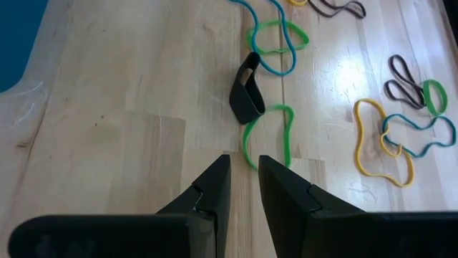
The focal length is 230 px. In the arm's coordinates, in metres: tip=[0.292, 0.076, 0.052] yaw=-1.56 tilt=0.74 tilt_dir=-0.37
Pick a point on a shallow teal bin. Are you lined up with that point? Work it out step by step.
Shallow teal bin: at (21, 11)
Going straight down, the gripper lands at: (211, 181)
Gap right in the picture: about -0.134 m
Gap up in the picture: about 0.102 m
Picture right, in the arm's axes = (cos(yaw), sin(yaw)) = (cos(-1.56), sin(-1.56)) = (0.011, -1.000)
Picture up, in the arm's axes = (-sin(yaw), cos(yaw)) = (1.000, 0.011)
Move = gap right * picture right + gap up * picture up = -0.134 * (0.011, -1.000) + 0.102 * (1.000, 0.011) = (0.101, 0.135) m
New position = tip + move = (0.292, 0.076) + (0.101, 0.135) = (0.393, 0.211) m
Distance to move = sqrt(0.101^2 + 0.135^2) = 0.169 m
Lined up (within 0.02 m)? 0.169 >= 0.02, so no
